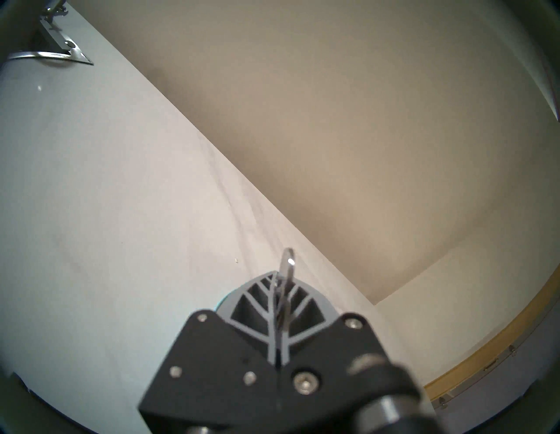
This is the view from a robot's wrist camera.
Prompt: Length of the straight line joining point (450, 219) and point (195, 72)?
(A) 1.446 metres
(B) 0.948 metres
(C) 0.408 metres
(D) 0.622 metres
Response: (A) 1.446 metres

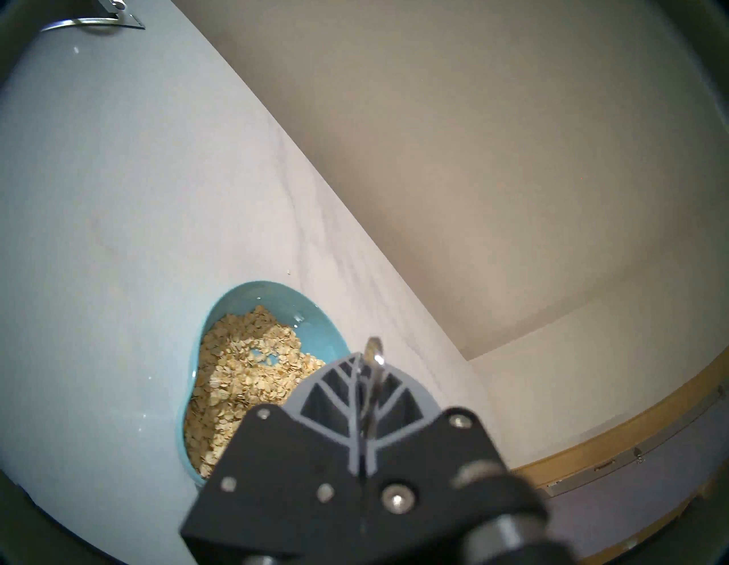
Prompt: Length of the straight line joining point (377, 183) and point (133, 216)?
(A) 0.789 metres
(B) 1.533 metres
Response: (A) 0.789 metres

